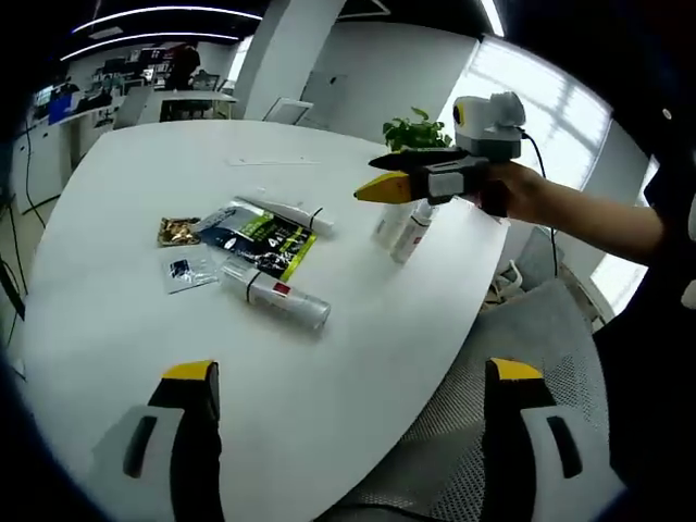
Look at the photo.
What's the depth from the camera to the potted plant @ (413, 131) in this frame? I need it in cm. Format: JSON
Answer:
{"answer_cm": 94.5}
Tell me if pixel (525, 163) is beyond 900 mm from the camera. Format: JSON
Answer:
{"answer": true}
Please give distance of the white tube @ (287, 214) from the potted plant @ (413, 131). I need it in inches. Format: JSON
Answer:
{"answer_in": 35.2}
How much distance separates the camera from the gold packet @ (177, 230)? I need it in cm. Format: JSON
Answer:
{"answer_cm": 24.7}
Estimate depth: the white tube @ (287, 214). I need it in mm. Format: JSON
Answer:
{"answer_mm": 355}
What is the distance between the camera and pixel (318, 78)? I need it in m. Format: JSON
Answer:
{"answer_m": 2.853}
